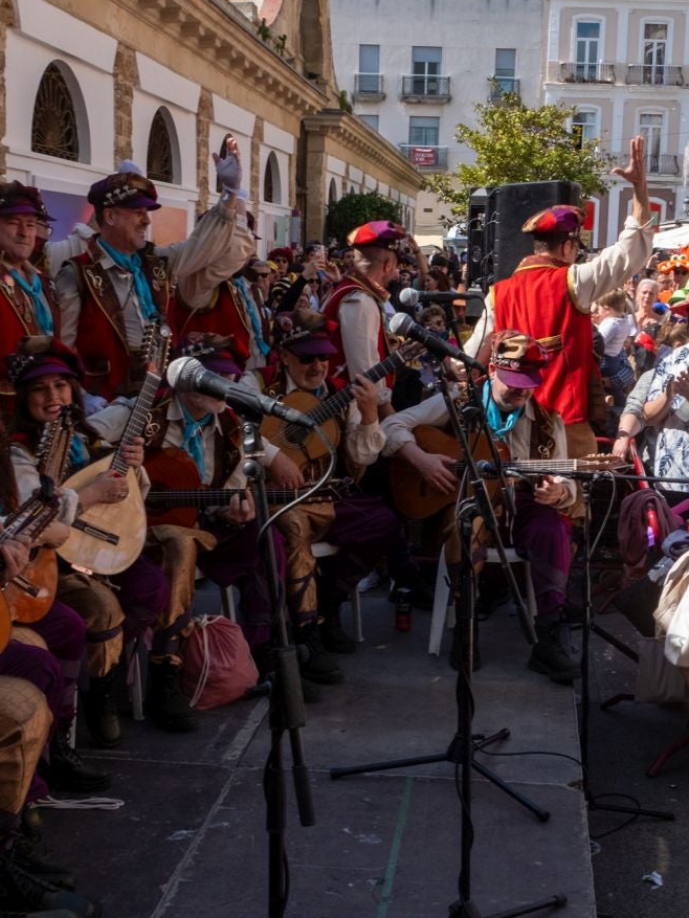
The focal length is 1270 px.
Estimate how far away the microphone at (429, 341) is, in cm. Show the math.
Opposite edges: (389, 319), (481, 364)
Physical span across the line of sight ≈ 29.6 cm
Apparent span = √((481 - 389)² + (364 - 319)²) = 102 px
Depth = focal length × physical span / apparent span = 1270 × 29.6 / 102 = 368.5 cm
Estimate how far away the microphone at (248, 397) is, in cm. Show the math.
Opposite edges: (165, 375), (314, 422)
Physical span across the line of sight ≈ 34.1 cm
Apparent span = √((314 - 165)² + (422 - 375)²) = 156 px
Depth = focal length × physical span / apparent span = 1270 × 34.1 / 156 = 277.6 cm
